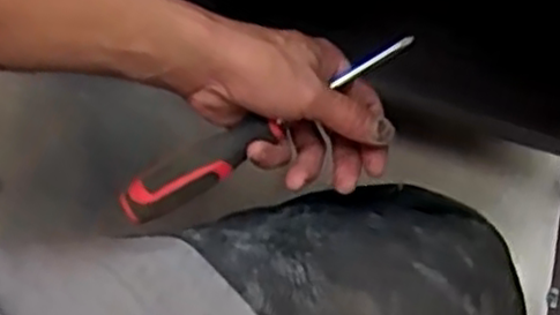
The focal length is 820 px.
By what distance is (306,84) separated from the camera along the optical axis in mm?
484

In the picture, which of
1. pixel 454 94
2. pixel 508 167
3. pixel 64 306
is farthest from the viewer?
pixel 508 167

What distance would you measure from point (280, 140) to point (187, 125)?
0.307 meters

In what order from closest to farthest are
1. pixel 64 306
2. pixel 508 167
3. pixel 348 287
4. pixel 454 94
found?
1. pixel 64 306
2. pixel 348 287
3. pixel 454 94
4. pixel 508 167

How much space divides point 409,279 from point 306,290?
0.067 m

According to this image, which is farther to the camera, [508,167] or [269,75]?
[508,167]

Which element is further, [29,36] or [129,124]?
[129,124]

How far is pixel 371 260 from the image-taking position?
52.5 cm

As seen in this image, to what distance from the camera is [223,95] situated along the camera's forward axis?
1.610ft

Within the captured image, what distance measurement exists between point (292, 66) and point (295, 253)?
0.403 feet

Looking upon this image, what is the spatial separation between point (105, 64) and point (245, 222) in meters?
0.146

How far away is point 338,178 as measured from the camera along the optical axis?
0.531 meters

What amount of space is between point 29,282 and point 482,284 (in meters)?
0.283

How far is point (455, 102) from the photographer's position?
2.319 feet

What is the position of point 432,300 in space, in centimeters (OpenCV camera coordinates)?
(9.5, 9.0, 52.1)

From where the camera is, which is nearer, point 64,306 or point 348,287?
point 64,306

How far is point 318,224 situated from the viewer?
0.549 metres

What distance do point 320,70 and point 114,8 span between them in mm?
129

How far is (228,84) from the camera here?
0.486 m

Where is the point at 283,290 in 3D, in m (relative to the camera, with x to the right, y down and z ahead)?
(0.002, 0.082, 0.509)

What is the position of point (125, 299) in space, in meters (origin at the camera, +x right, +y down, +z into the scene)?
(-0.090, 0.083, 0.476)

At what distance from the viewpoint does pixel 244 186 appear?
0.760m

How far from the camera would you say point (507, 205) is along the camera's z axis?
78.9 cm
